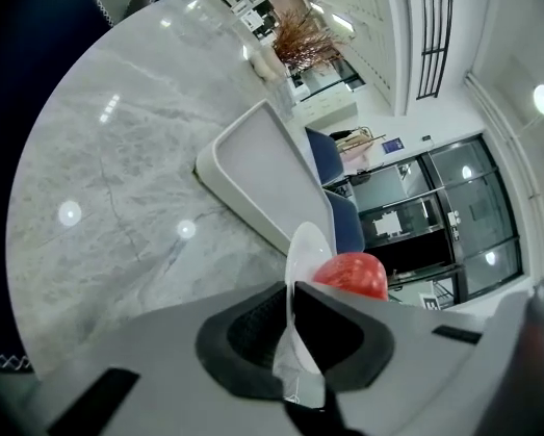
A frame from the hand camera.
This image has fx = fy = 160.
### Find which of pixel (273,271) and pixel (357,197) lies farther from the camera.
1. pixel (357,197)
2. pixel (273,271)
1.

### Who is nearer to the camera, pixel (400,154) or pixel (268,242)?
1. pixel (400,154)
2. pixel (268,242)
2.

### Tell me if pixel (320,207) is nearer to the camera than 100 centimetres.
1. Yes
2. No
1.

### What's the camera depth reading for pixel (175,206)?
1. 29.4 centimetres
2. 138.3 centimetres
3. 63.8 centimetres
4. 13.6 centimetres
4.

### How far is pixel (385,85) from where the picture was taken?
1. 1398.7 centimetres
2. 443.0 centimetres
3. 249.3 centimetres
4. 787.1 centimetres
3.

